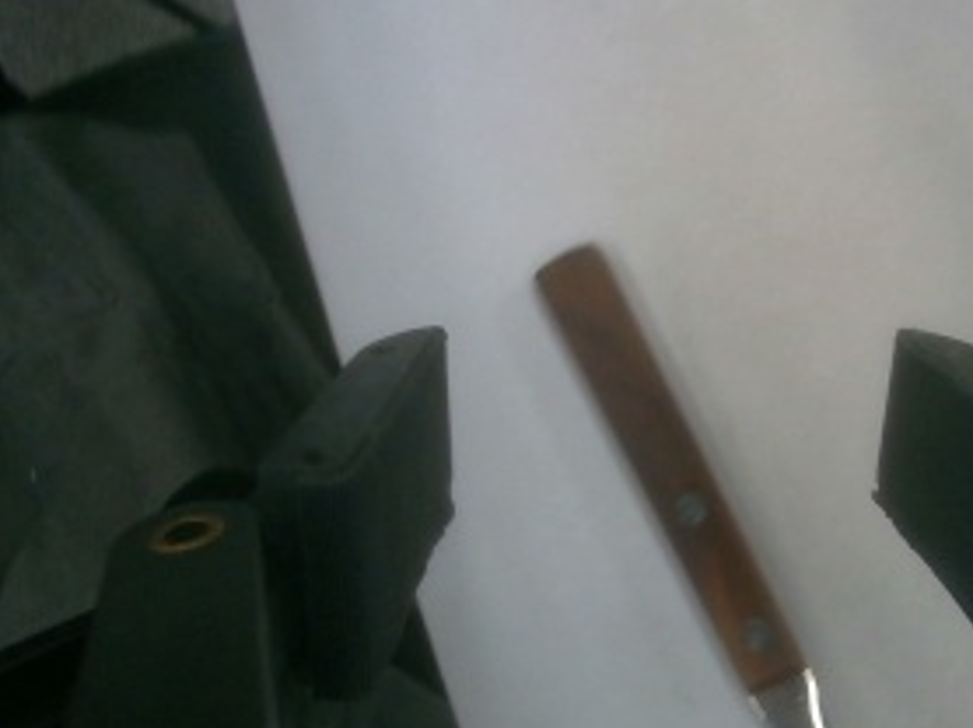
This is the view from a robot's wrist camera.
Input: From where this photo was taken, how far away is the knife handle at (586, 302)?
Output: approximately 17.5 centimeters
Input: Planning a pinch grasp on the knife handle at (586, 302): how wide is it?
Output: approximately 1.5 centimeters
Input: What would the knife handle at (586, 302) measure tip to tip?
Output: approximately 10.2 centimeters
